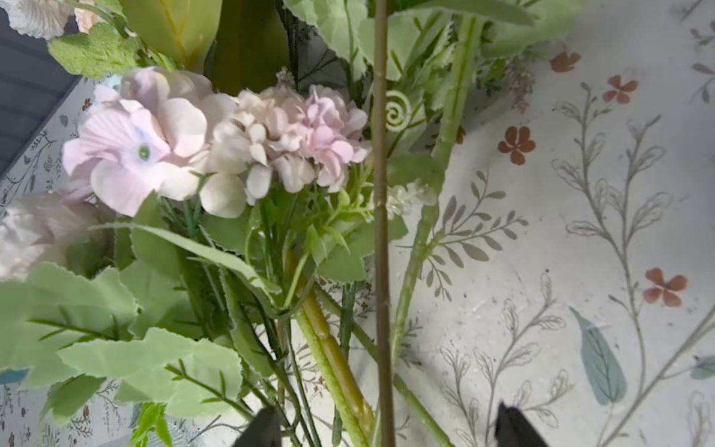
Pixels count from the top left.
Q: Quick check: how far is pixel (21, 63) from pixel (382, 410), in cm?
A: 58.9 cm
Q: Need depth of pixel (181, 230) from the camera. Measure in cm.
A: 16.8 cm
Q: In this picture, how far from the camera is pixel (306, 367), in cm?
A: 24.8 cm
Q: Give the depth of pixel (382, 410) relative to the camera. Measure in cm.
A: 16.8 cm
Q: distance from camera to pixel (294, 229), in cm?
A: 16.1 cm
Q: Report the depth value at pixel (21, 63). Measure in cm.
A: 51.0 cm
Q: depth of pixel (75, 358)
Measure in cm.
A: 16.4 cm
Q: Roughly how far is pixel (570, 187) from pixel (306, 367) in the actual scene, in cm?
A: 17.3 cm
